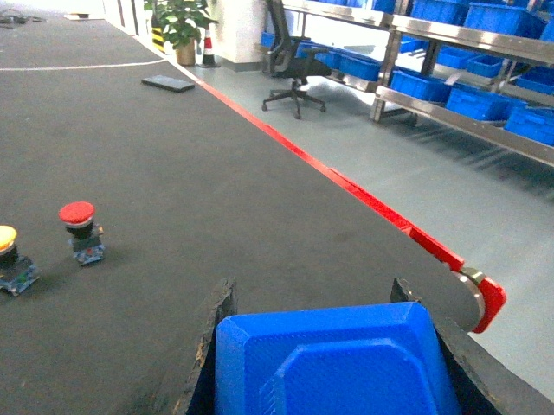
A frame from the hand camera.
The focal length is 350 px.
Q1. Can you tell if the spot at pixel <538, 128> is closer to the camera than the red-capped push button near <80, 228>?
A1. No.

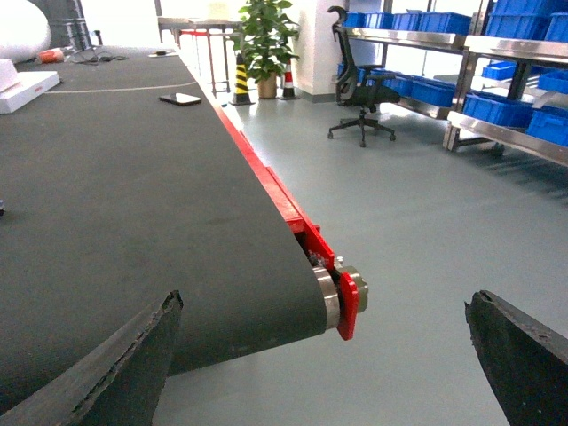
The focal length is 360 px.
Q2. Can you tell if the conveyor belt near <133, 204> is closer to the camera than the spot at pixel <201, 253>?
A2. No.

